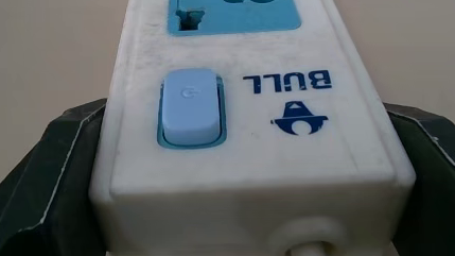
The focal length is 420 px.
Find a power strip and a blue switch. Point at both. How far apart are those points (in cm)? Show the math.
Power strip: pixel (249, 142), depth ≈ 7.3 cm
Blue switch: pixel (191, 104), depth ≈ 7.7 cm
Difference in the image plane ≈ 1.2 cm
Depth difference = 7.7 - 7.3 = 0.4 cm
Straight-line distance = √(difference in the image plane² + depth difference²) = √(1.2² + 0.4²) = 1.3 cm
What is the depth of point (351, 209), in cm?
7.0
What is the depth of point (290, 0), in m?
0.11
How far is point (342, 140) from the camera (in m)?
0.07
